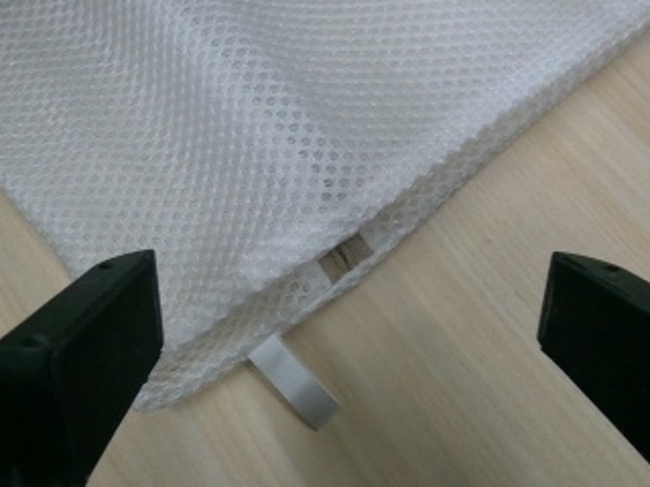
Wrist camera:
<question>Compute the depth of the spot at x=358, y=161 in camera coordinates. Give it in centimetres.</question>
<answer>14.7</answer>
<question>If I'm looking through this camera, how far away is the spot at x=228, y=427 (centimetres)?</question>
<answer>13.7</answer>
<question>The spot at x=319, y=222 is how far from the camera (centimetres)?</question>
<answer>13.9</answer>
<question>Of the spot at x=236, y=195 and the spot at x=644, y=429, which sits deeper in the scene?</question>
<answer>spot at x=236, y=195</answer>
